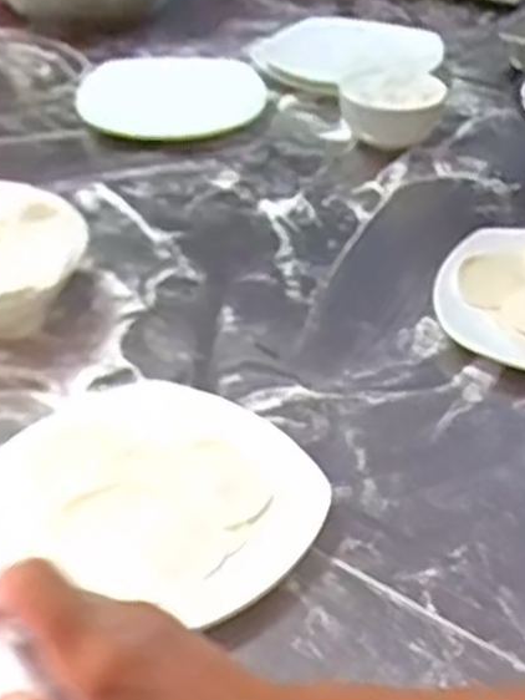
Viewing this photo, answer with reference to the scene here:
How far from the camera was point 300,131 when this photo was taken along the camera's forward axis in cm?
94.6

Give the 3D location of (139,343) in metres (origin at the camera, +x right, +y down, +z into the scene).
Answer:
(-0.085, -0.003, 0.659)

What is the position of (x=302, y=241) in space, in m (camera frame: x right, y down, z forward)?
(0.033, -0.086, 0.772)

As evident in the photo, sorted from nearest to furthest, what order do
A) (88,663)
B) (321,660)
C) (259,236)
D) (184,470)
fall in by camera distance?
(88,663) → (321,660) → (184,470) → (259,236)

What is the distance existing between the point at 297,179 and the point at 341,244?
4.53 inches

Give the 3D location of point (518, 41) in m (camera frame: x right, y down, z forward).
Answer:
(0.277, -0.328, 1.046)

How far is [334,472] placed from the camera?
0.558 metres

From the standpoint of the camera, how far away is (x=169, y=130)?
3.171 feet

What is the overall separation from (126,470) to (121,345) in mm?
143

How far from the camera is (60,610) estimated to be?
0.312 m

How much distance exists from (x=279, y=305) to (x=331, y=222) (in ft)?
0.420

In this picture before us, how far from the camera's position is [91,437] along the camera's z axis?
549 mm

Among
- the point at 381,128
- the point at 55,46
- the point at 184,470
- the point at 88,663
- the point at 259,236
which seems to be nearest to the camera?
the point at 88,663

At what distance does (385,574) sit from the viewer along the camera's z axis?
491 mm

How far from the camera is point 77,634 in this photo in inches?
12.19

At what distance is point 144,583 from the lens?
0.470 meters

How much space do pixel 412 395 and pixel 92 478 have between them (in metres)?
0.221

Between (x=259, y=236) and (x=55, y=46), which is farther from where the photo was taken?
(x=55, y=46)

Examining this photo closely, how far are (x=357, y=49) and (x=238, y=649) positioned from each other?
738 millimetres

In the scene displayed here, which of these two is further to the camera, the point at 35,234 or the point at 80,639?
the point at 35,234

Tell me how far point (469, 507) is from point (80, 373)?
271mm

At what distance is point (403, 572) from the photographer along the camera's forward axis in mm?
492

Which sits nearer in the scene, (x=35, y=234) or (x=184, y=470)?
(x=184, y=470)
